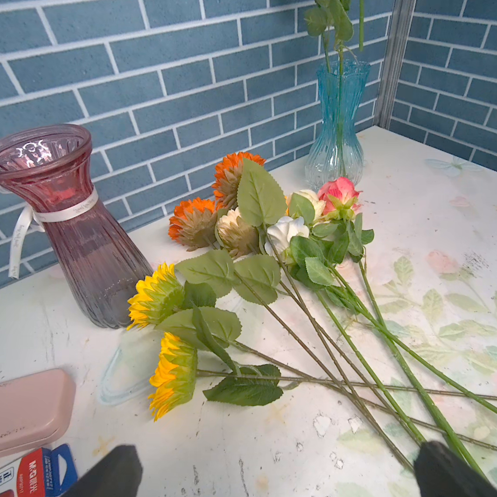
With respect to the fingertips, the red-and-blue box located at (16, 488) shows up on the left side of the frame.
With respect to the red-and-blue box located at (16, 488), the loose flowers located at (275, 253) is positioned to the right in the frame.
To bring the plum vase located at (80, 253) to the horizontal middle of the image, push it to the right.
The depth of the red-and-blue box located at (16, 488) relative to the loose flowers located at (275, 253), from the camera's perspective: closer.
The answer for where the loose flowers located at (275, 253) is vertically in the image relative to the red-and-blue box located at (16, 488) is up.
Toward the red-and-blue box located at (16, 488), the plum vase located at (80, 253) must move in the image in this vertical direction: down.
